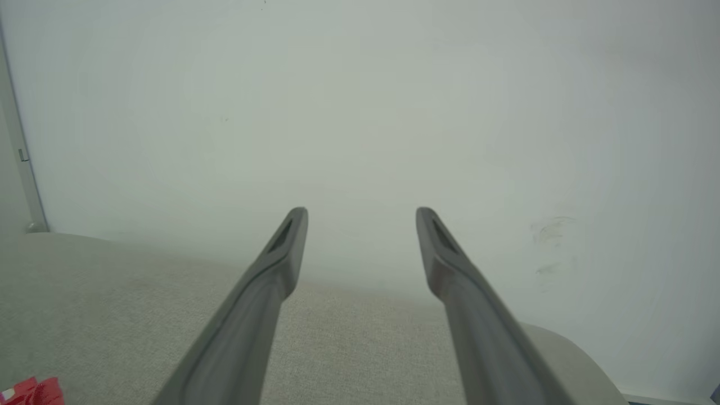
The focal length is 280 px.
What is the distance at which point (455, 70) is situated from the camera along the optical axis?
51.4cm

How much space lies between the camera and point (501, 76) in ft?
1.647

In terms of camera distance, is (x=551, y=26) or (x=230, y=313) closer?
(x=230, y=313)

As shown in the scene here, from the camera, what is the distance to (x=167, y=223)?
2.377ft

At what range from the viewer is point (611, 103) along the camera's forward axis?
1.569ft

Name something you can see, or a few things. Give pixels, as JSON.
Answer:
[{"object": "garment", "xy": [34, 391]}]

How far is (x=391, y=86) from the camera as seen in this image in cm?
54.2

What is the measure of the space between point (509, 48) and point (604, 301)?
0.574 metres

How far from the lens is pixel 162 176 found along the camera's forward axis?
0.690 meters

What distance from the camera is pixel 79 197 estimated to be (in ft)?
2.514

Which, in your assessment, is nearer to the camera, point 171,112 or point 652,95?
point 652,95

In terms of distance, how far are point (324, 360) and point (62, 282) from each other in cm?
41.9

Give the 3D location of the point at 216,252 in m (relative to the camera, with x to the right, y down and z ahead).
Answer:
(-0.373, 0.142, 0.717)

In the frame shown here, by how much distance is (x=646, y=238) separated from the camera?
1.733ft

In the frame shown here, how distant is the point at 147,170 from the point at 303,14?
21.43 inches

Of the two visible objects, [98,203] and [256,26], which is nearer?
[256,26]

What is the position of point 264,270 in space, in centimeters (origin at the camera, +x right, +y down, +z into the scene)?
(-2.7, 2.1, 7.9)

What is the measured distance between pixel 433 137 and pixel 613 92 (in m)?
0.325
